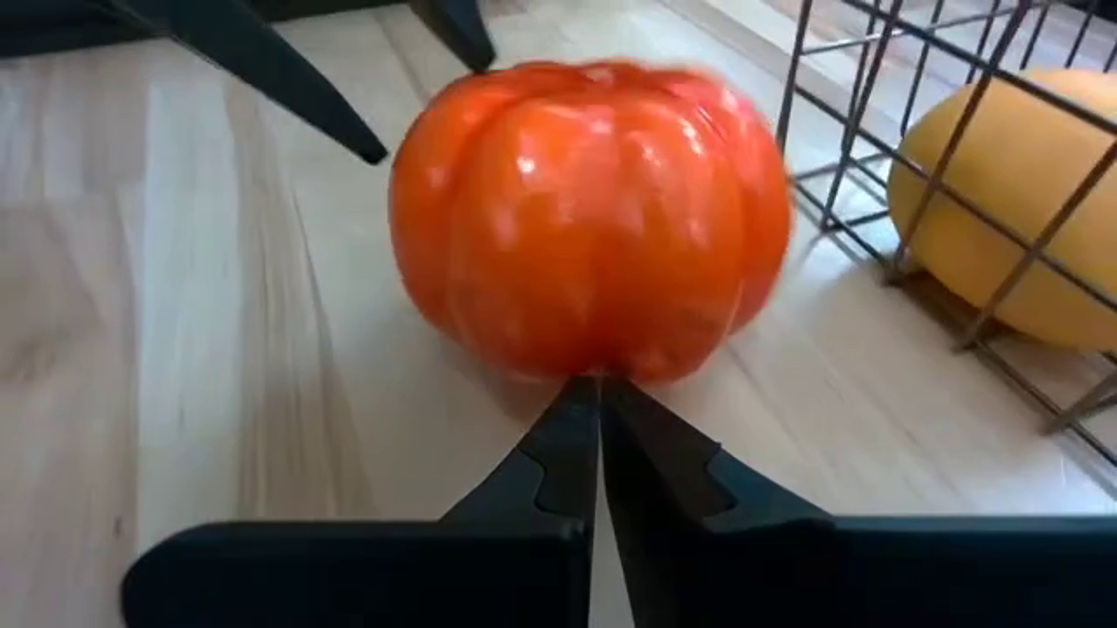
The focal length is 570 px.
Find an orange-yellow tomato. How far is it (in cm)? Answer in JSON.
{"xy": [590, 203], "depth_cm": 9.2}
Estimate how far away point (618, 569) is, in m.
0.108
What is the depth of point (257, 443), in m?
0.123
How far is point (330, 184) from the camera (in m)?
0.186
